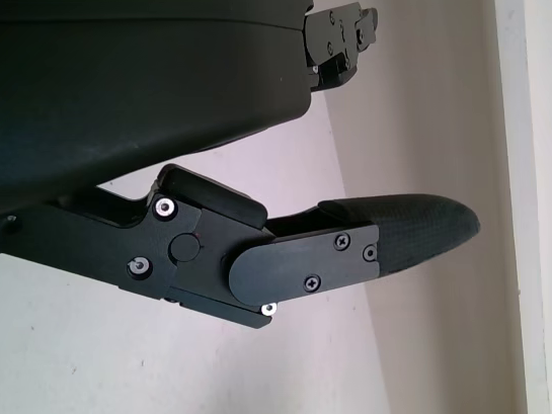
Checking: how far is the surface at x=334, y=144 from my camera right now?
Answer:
Approximately 15.5in.
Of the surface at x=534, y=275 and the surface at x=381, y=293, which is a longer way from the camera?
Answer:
The surface at x=381, y=293.
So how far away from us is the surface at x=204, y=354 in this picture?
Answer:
Approximately 8.5in.
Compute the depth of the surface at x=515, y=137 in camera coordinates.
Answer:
Approximately 13.2in.
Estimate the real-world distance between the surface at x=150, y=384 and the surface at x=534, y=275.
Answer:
Approximately 14.0in.
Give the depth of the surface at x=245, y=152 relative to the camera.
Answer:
Approximately 10.6in.
